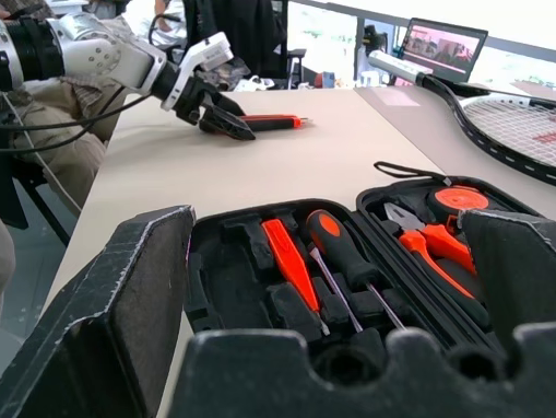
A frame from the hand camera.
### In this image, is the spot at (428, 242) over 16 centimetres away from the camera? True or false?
true

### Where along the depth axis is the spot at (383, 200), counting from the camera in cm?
about 39.4 centimetres

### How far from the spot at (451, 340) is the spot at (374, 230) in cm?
about 11.8 centimetres

